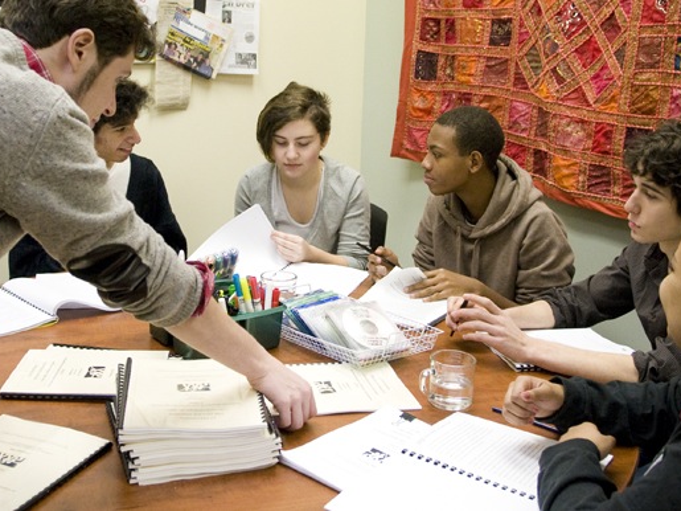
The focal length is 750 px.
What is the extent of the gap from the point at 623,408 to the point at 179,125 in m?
2.57

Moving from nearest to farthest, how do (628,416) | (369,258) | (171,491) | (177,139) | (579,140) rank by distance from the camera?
1. (171,491)
2. (628,416)
3. (369,258)
4. (579,140)
5. (177,139)

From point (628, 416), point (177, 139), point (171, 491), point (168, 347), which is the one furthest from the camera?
point (177, 139)

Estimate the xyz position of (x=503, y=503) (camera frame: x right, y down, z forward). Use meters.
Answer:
(0.22, 0.34, 1.03)

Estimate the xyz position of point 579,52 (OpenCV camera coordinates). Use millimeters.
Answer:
(816, -693, 2603)

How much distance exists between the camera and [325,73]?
11.9 ft

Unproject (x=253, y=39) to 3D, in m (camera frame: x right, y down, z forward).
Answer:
(-0.40, -0.98, 3.41)

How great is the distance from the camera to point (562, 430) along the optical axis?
4.06ft

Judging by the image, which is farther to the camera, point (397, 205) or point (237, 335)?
point (397, 205)

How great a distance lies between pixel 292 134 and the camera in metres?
2.56

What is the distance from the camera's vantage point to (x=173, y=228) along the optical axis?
2718 millimetres

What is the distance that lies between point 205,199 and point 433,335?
213 cm

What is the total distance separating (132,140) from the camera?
7.76ft

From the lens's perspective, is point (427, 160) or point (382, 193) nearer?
point (427, 160)

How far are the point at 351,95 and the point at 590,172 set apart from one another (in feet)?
4.87

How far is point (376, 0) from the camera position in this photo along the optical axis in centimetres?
360

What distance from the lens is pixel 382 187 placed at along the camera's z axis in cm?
377

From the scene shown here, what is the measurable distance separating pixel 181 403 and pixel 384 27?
2.80 m

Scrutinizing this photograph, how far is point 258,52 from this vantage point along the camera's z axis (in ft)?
11.3

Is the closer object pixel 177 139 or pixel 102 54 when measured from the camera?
pixel 102 54

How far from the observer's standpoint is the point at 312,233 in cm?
266

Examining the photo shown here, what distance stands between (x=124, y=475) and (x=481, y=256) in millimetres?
1506

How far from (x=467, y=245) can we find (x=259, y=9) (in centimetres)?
167
